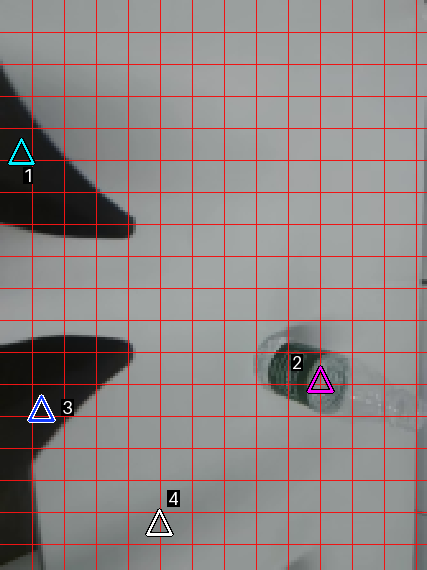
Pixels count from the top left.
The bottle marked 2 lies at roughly 0.400 meters from the camera.
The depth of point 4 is 0.407 meters.
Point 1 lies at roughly 0.069 meters from the camera.
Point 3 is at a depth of 0.077 meters.
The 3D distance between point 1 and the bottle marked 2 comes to 0.367 meters.
